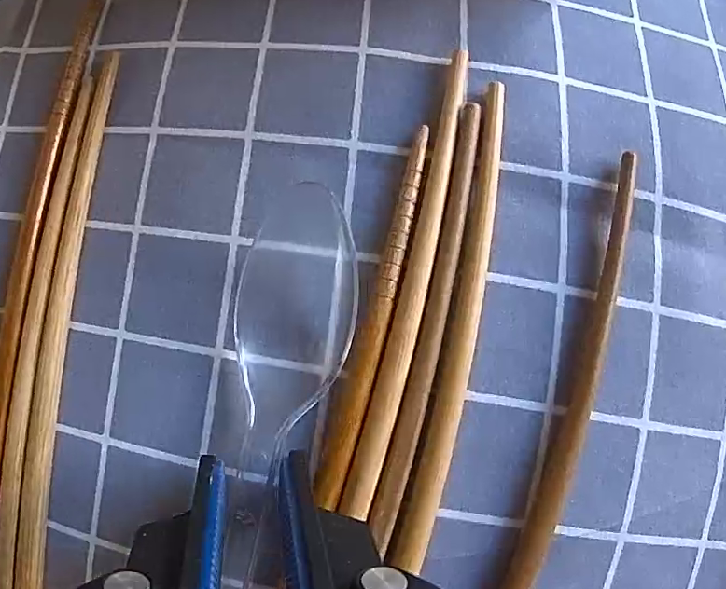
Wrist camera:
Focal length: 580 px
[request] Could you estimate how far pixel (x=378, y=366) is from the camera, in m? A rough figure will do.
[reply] Approximately 0.13 m.
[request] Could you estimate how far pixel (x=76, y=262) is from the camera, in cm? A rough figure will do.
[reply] The depth is 14 cm.
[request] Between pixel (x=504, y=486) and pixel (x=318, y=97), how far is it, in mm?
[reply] About 104 mm, straight-line.
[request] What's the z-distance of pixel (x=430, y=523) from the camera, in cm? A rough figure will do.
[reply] Around 12 cm.
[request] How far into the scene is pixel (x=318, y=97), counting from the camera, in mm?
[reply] Close to 140 mm.
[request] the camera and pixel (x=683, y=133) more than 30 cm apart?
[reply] nope
